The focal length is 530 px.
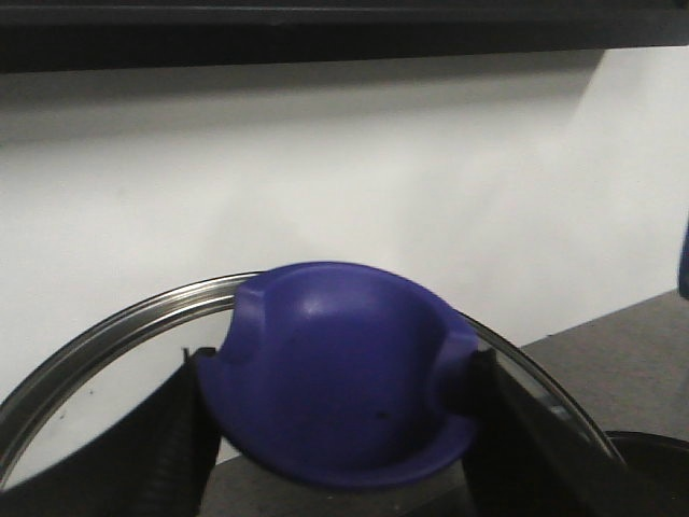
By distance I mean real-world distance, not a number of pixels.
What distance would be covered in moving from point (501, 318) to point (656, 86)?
248mm

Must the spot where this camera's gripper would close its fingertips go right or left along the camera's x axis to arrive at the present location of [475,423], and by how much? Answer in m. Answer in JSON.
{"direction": "right", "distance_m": 0.026}

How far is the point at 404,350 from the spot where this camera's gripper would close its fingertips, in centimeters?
1.7

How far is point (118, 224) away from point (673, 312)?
23.08 inches

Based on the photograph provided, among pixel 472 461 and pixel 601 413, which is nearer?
pixel 472 461

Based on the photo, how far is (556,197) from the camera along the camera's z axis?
472 mm

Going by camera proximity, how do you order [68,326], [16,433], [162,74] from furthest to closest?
[68,326]
[162,74]
[16,433]

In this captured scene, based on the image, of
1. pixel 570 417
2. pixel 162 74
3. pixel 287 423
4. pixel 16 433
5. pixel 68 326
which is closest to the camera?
pixel 287 423

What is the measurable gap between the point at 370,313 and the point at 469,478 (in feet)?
0.137

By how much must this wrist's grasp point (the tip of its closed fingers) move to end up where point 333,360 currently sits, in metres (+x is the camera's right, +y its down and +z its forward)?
(-0.002, -0.005, 0.005)

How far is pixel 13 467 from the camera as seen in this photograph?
0.136 metres

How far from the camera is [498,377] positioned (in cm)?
9.9

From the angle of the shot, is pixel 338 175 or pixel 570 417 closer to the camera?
pixel 570 417

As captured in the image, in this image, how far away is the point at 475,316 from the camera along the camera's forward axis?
48.8cm

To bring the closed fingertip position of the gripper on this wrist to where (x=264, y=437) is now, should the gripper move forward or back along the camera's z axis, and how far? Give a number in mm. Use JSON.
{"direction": "back", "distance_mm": 24}

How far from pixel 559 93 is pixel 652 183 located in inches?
7.47

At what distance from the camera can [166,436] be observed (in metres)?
0.082

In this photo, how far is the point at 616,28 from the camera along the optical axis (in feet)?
1.071

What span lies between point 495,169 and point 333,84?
16.6cm

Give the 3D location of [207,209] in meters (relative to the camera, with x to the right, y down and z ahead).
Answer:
(-0.082, -0.016, 0.315)

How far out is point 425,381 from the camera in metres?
0.113

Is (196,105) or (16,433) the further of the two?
(196,105)

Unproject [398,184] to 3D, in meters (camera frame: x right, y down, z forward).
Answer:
(0.039, -0.038, 0.381)

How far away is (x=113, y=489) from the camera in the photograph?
0.064m

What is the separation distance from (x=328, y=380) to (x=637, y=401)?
46.0 cm

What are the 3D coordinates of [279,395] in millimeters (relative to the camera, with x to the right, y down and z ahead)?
(-14, 33, 111)

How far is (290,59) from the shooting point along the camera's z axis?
0.239 metres
